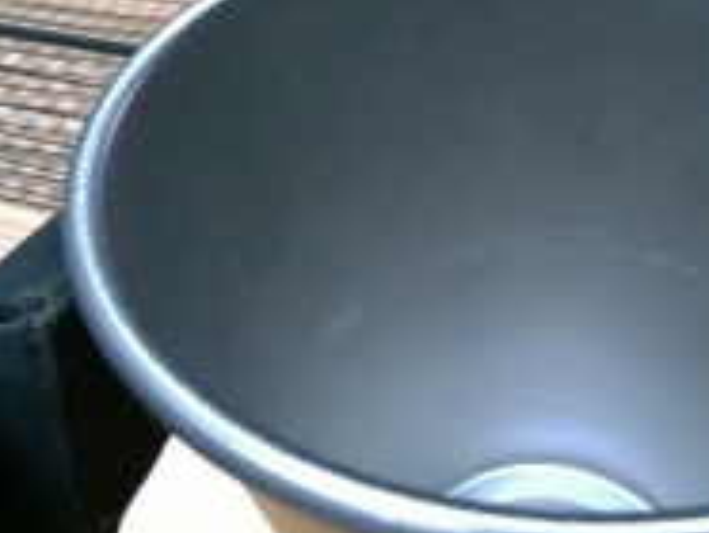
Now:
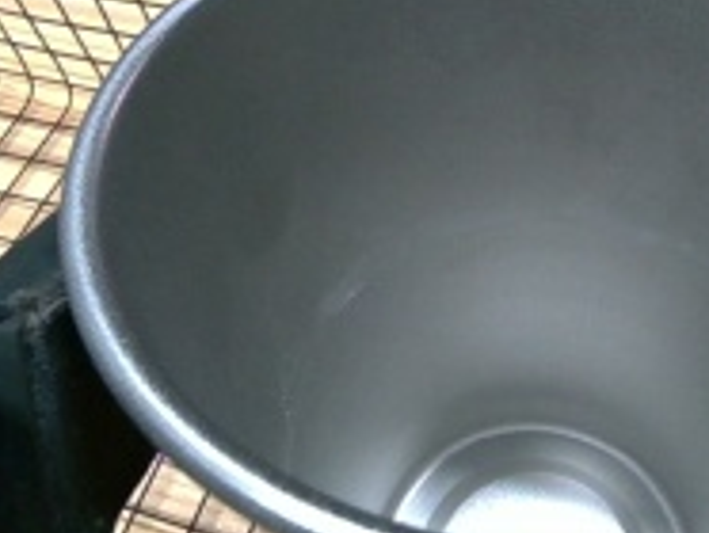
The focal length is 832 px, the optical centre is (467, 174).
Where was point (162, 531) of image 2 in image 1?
hidden
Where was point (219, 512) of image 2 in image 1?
hidden
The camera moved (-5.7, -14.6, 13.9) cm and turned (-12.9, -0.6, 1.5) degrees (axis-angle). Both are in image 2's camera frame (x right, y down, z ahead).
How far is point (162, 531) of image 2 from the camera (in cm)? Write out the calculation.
Match in image 1: hidden, so can't triangulate
Depth ~ 16.8 cm
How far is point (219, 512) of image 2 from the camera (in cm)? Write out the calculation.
Match in image 1: hidden, so can't triangulate
Depth ~ 16.9 cm
